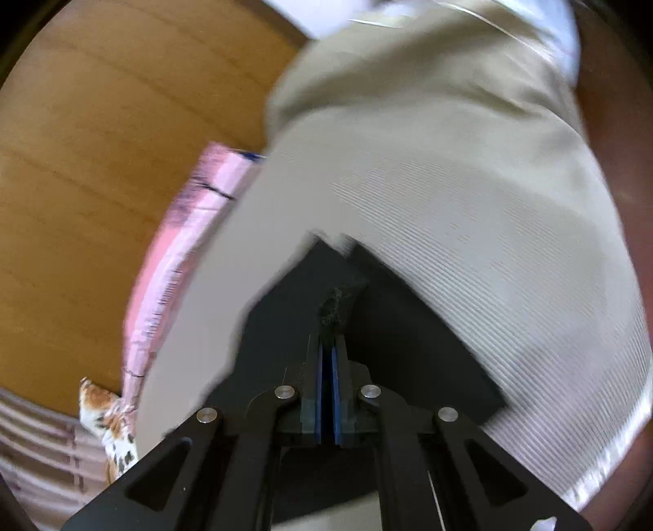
Prompt: Let me know the depth of the spot at <245, 245>.
Response: approx. 36.6 centimeters

Prompt: Let me know the depth of the spot at <528, 268>.
Response: approx. 12.2 centimeters

Prompt: Let me know the depth of the spot at <288, 172>.
Response: approx. 36.1 centimeters

Prompt: Let me know the depth of the spot at <143, 370>.
Response: approx. 55.2 centimeters

Prompt: Let me know the depth of the spot at <145, 247>.
Response: approx. 56.7 centimeters

Prompt: Let me know the depth of the spot at <253, 85>.
Response: approx. 45.1 centimeters

Prompt: Depth to the spot at <401, 328>, please.
Response: approx. 16.4 centimeters

